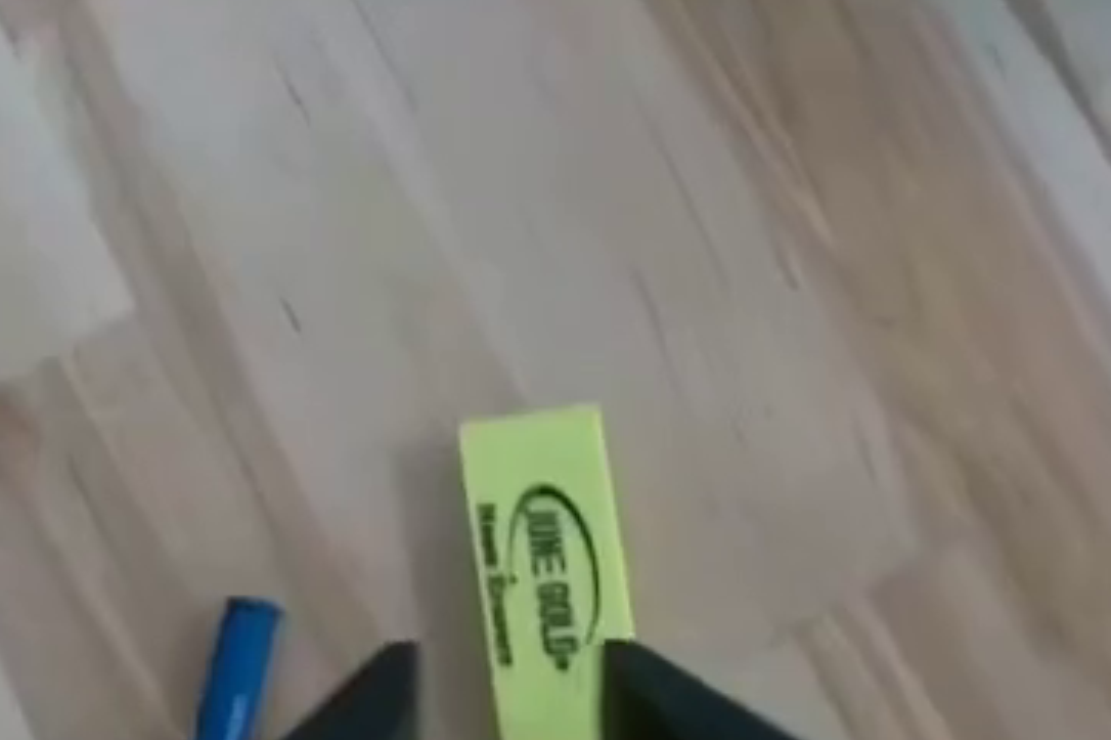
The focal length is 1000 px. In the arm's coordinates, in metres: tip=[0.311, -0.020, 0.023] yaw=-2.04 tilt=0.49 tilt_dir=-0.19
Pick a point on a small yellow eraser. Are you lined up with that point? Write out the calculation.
Small yellow eraser: pixel (538, 584)
Going straight down, the gripper lands at: (532, 670)
Error right in the picture ~ 0.001 m
Error up in the picture ~ 0.012 m
Picture right, in the arm's axes = (cos(yaw), sin(yaw)) = (cos(-2.04), sin(-2.04)) = (-0.452, -0.892)
Picture up, in the arm's axes = (-sin(yaw), cos(yaw)) = (0.892, -0.452)
Move = error right * picture right + error up * picture up = 0.001 * (-0.452, -0.892) + 0.012 * (0.892, -0.452) = (0.010, -0.006) m
Target = tip + move = (0.311, -0.020) + (0.010, -0.006) = (0.321, -0.026) m
Length of the move = sqrt(0.010**2 + (-0.006)**2) = 0.012 m
Lined up (within 0.02 m)? 0.012 < 0.02, so yes
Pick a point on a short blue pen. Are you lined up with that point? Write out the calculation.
Short blue pen: pixel (231, 680)
Going straight down, the gripper lands at: (532, 670)
Error right in the picture ~ -0.043 m
Error up in the picture ~ -0.002 m
Picture right, in the arm's axes = (cos(yaw), sin(yaw)) = (cos(-2.04), sin(-2.04)) = (-0.452, -0.892)
Picture up, in the arm's axes = (-sin(yaw), cos(yaw)) = (0.892, -0.452)
Move = error right * picture right + error up * picture up = -0.043 * (-0.452, -0.892) + (-0.002) * (0.892, -0.452) = (0.018, 0.039) m
Target = tip + move = (0.311, -0.020) + (0.018, 0.039) = (0.329, 0.019) m
Length of the move = sqrt(0.018**2 + 0.039**2) = 0.043 m
Lined up (within 0.02 m)? 0.043 >= 0.02, so no
